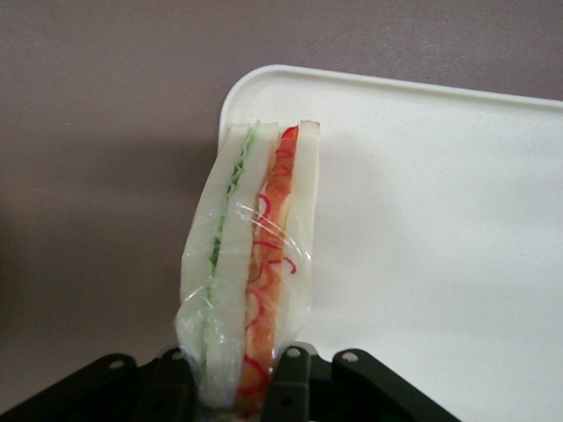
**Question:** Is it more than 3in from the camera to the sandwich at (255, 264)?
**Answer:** Yes.

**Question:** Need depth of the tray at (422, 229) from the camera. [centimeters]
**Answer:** 22.6cm.

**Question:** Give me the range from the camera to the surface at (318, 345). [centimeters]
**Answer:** 25.7cm.

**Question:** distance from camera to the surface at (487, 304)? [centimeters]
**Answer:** 23.8cm.

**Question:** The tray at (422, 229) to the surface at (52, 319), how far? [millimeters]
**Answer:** 293mm.

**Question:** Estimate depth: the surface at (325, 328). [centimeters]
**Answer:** 25.3cm.

